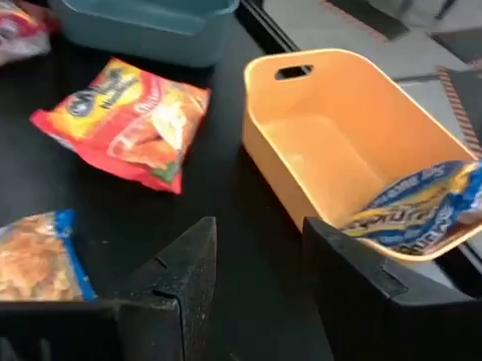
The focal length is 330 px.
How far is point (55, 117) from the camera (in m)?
0.247
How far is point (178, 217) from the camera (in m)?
0.261
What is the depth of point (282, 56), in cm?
29.8
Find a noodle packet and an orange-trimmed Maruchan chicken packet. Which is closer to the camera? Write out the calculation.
Noodle packet: pixel (15, 265), depth ≈ 17.7 cm
Orange-trimmed Maruchan chicken packet: pixel (128, 120), depth ≈ 26.6 cm
Comparison: 17.7 < 26.6
Closer to the camera: noodle packet
